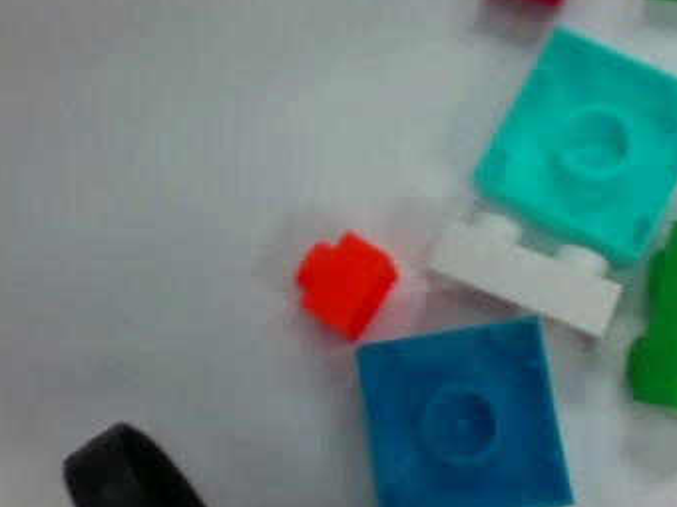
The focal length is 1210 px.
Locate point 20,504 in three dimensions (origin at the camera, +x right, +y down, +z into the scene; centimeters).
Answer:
(-5.8, 4.6, 22.1)

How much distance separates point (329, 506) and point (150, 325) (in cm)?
4.7

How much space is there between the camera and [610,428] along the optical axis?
21.1 cm

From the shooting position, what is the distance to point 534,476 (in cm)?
20.2

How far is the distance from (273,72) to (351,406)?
66 mm

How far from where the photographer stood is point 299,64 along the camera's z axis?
0.761 feet

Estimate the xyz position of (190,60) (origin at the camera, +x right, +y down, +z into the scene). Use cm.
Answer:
(-2.9, -3.8, 23.5)

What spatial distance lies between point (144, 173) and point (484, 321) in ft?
0.231

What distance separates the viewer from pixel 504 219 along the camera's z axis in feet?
0.682

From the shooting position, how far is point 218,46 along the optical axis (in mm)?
235

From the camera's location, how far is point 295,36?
0.233 metres

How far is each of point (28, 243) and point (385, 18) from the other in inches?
3.18

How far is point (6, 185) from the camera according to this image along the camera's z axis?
234 mm

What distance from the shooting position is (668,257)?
206mm

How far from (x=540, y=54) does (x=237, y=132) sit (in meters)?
0.058

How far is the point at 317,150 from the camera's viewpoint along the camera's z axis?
228 mm

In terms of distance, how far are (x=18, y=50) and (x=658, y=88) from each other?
12.3 cm

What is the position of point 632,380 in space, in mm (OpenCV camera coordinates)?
(49, 21, 207)
